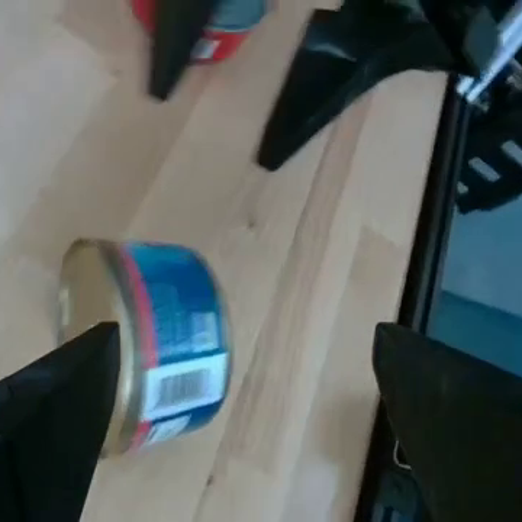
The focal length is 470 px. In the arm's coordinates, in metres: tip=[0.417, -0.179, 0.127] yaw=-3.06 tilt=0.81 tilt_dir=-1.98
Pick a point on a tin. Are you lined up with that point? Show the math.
Tin: pixel (142, 284)
Going straight down, the gripper lands at: (159, 370)
Gap right in the picture ≈ -0.007 m
Gap up in the picture ≈ 0.028 m
Picture right, in the arm's axes = (cos(yaw), sin(yaw)) = (cos(-3.06), sin(-3.06)) = (-0.997, -0.082)
Picture up, in the arm's axes = (-sin(yaw), cos(yaw)) = (0.082, -0.997)
Move = gap right × picture right + gap up × picture up = -0.007 × (-0.997, -0.082) + 0.028 × (0.082, -0.997) = (0.009, -0.027) m
Target = tip + move = (0.417, -0.179) + (0.009, -0.027) = (0.426, -0.206) m
Distance to move = √(0.009² + (-0.027)²) = 0.028 m
Lined up (within 0.02 m)? 0.028 ≥ 0.02, so no
